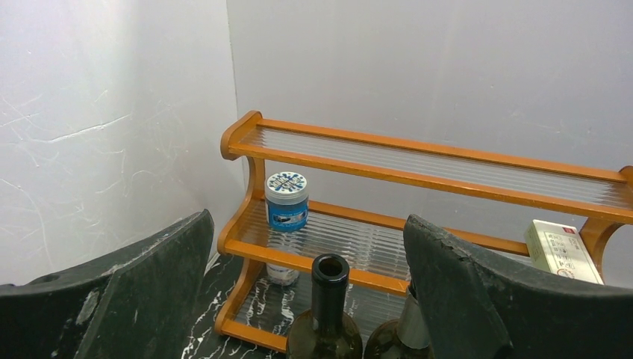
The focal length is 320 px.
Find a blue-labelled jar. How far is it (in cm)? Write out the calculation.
Location: (287, 183)
Edges: (286, 172), (286, 231)
Apparent size = 231 − 172 = 59 px
Physical size ≈ 8.7 cm
Distance from the camera = focal length × physical size ÷ apparent size = 320 × 8.7 ÷ 59 = 47.2 cm
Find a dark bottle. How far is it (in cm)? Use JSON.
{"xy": [324, 336], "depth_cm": 27.8}
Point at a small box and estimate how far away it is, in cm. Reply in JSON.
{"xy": [559, 254], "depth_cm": 40.4}
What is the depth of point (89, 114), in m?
0.365
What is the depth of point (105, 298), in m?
0.072
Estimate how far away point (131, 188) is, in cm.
44.5
